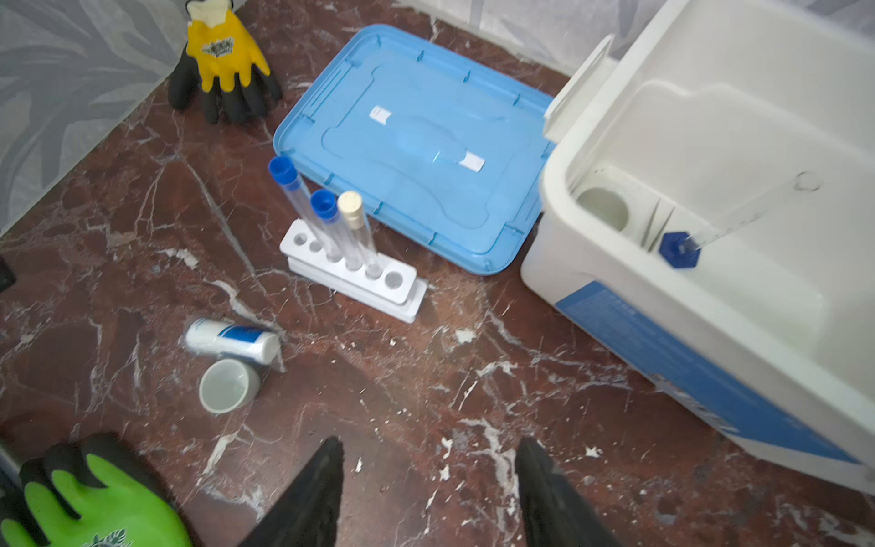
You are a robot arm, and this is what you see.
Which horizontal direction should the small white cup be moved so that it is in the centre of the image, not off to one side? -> right
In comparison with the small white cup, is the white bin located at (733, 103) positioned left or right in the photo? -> right
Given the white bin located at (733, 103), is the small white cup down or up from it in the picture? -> down
